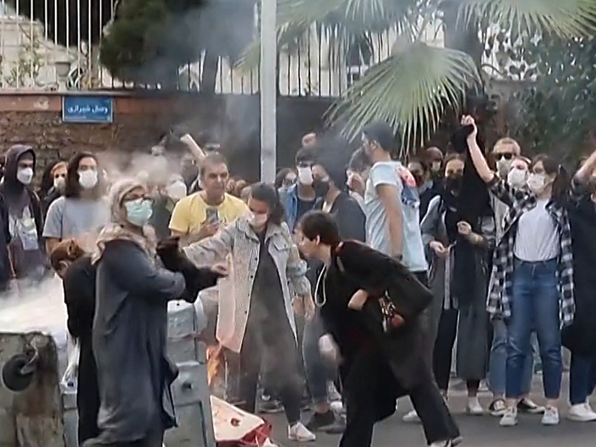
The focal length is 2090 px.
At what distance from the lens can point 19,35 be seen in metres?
22.4

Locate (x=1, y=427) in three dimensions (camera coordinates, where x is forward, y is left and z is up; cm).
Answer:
(1113, 158, -109)

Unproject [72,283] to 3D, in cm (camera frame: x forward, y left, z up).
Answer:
(1020, 110, -29)

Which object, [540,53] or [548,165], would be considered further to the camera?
[540,53]

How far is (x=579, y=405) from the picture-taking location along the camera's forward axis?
42.9 ft

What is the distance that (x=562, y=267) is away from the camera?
12846 millimetres

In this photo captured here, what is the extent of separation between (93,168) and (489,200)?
106 inches

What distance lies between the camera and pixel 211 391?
13.3m

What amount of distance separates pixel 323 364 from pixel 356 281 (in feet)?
6.42

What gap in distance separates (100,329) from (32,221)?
17.8ft

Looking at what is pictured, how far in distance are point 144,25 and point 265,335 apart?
10.1m

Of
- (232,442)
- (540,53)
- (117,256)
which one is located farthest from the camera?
(540,53)

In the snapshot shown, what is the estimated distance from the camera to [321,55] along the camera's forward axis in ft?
75.0

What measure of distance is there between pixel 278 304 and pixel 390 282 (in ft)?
6.30

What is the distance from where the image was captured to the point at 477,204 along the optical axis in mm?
13713

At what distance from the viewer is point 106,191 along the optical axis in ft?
44.6

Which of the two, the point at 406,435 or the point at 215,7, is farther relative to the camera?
the point at 215,7

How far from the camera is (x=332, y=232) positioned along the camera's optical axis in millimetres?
11481

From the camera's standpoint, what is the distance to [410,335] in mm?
11079

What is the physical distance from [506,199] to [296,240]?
1.49 m

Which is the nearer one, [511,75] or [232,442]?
[232,442]

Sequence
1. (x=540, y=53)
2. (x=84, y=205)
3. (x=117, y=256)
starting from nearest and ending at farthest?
(x=117, y=256), (x=84, y=205), (x=540, y=53)

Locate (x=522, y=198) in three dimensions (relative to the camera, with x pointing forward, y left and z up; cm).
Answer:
(1301, -139, 16)
